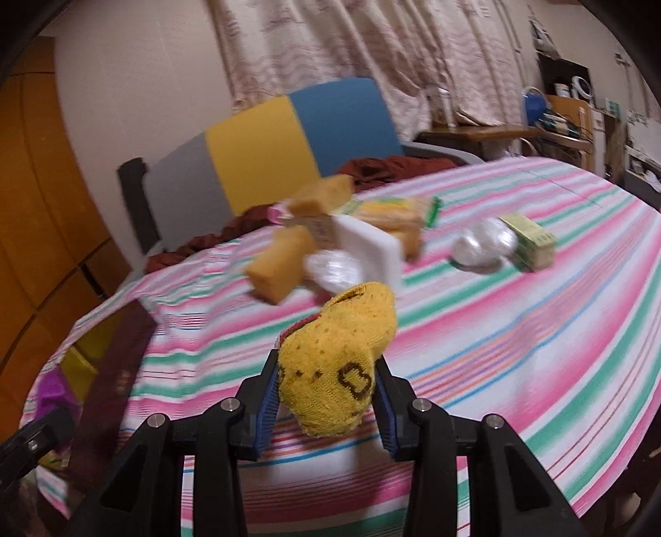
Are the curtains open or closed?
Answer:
The patterned curtains look drawn closed.
Work out how far the white block near (368, 248) is from the camera's viewpoint. (in cm)
Answer:
~21.2 centimetres
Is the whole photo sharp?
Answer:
No, the gripper and the yellow item are fairly clear, but the table and background look blurred.
What's the distance to the surface at (452, 293) from the camera position (cm)?
Answer:
~20.3 centimetres
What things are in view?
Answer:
A yellow fabric item in a gripper, a striped tablecloth with a pile of objects and a small box on it, a divided bin, a chair, curtains and a cluttered background.
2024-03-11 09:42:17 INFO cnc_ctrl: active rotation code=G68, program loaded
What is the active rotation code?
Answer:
G68
